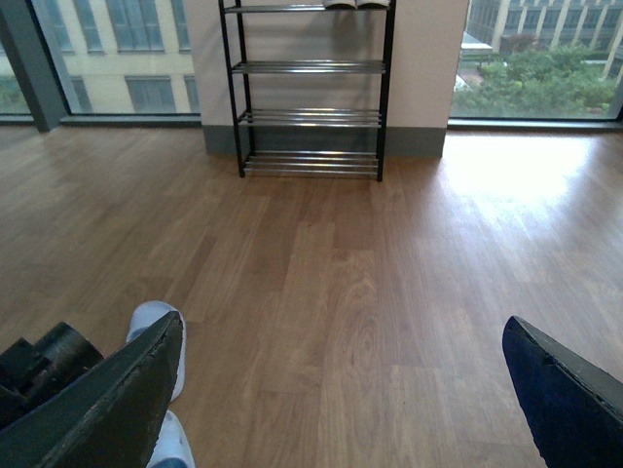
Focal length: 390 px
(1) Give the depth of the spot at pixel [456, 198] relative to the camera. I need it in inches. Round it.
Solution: 49 in
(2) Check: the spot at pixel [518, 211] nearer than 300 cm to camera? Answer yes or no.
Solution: yes
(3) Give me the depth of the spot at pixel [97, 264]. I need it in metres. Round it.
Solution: 0.95 m
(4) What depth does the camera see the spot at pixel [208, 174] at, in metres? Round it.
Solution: 1.41 m
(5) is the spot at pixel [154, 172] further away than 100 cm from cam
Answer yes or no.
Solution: yes
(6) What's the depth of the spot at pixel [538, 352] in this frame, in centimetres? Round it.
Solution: 9 cm
